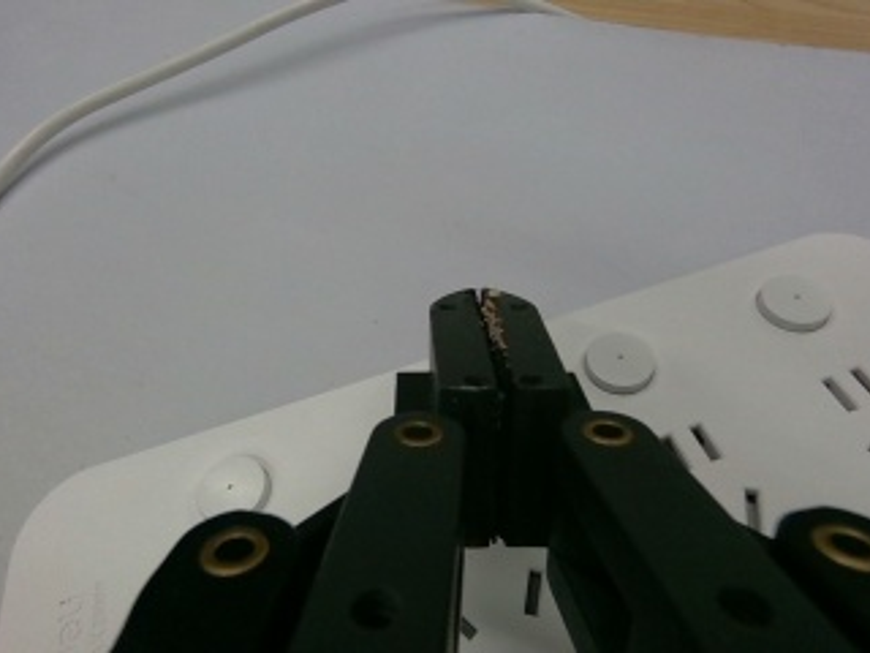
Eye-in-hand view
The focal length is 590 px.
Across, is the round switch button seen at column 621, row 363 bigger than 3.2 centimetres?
no

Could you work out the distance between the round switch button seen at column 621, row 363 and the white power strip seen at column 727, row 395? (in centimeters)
Straight line: 2.1 centimetres.

